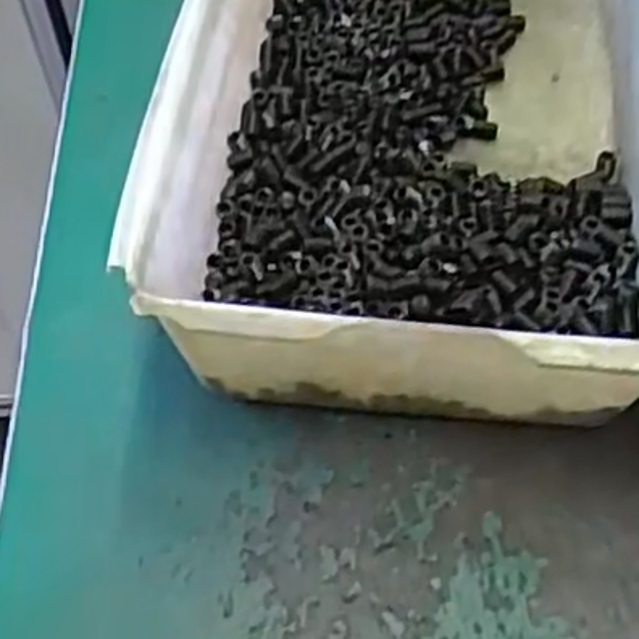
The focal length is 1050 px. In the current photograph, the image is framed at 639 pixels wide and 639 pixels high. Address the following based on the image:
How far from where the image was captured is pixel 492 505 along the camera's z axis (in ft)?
0.845

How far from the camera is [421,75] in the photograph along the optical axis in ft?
1.106

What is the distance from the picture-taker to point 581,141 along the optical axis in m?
0.323

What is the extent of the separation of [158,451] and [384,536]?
0.065m

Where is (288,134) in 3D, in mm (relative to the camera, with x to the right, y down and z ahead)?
(-9, -54, 310)

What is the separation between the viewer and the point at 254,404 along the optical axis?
0.282 m

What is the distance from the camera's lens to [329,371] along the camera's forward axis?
10.04 inches

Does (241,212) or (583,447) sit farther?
(241,212)

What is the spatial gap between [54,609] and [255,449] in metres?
0.064

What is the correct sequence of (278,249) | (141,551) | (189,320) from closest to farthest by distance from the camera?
1. (189,320)
2. (141,551)
3. (278,249)

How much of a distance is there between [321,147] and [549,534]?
0.130 meters

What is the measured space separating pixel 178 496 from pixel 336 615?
5.3 centimetres

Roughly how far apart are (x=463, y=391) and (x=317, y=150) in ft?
0.301

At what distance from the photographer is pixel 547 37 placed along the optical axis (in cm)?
35.0

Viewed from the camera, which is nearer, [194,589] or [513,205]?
[194,589]

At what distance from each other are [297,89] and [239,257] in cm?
7.1

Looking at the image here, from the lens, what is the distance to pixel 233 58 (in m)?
0.320

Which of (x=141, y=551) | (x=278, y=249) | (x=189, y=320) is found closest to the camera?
(x=189, y=320)

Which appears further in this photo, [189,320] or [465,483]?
[465,483]

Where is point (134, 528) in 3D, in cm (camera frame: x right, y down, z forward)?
(-4.7, 5.3, 26.3)

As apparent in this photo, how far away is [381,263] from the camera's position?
279mm

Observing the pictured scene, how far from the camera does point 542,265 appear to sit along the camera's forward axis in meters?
0.279

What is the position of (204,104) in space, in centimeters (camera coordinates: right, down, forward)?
(-3.2, -6.0, 29.6)
